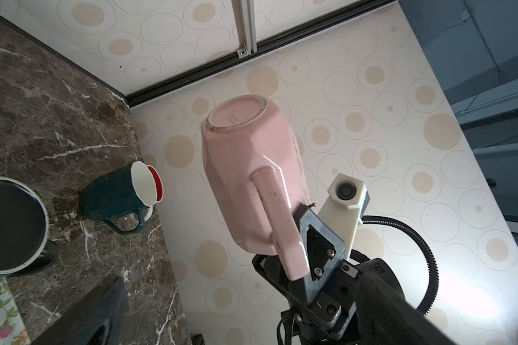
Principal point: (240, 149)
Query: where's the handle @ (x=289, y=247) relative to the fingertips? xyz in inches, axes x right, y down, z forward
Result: (1.3, 0.2, 2.1)
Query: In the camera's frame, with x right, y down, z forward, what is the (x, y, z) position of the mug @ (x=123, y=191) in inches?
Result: (-7.7, 2.5, 15.8)
